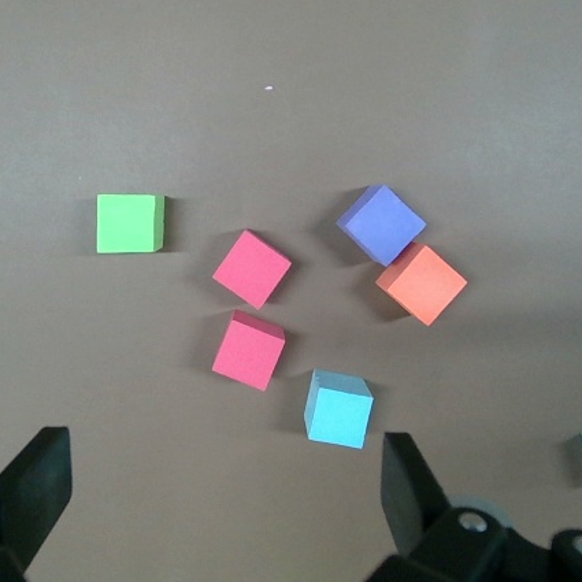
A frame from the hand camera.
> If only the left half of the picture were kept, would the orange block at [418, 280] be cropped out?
Yes
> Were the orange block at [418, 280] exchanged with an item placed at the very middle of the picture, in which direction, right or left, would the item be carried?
Right
